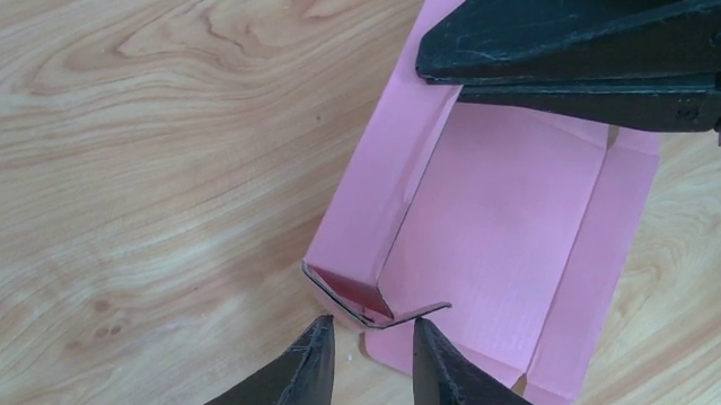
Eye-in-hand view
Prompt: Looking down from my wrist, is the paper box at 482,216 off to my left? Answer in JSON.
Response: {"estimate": false}

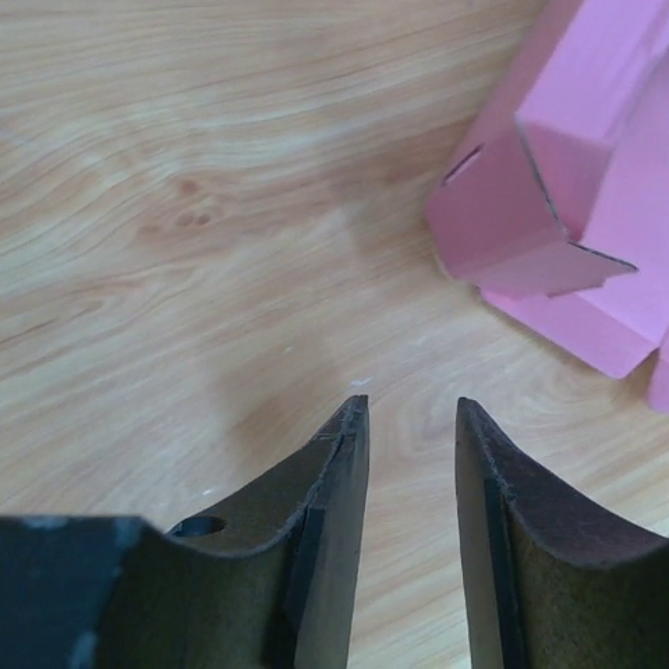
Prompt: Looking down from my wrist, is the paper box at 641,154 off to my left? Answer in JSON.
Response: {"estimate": false}

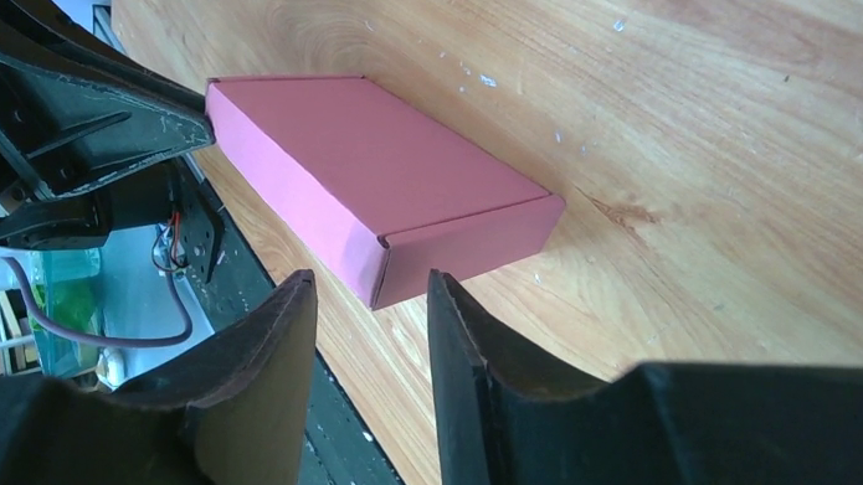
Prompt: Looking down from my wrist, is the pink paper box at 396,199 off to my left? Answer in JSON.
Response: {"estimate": false}

